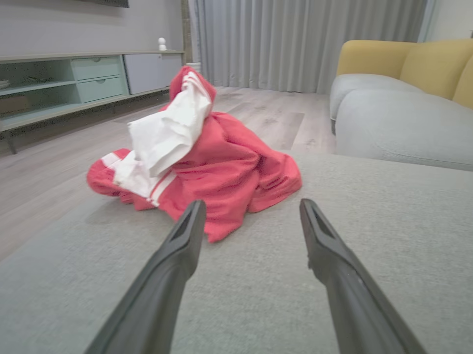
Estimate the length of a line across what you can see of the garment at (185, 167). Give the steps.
Actual span: about 15.8 cm
Opposite edges: (136, 122), (242, 220)
Apparent span = sqrt((242 - 136)^2 + (220 - 122)^2) = 144 px
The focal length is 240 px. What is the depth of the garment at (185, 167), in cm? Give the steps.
Distance = focal length * actual span / apparent span = 240 * 15.8 / 144 = 26.3 cm
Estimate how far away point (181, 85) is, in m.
0.277
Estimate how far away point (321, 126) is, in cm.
196.5
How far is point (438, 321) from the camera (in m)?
0.167
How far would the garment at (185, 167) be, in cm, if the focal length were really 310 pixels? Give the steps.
Distance = focal length * actual span / apparent span = 310 * 15.8 / 144 = 34.0 cm
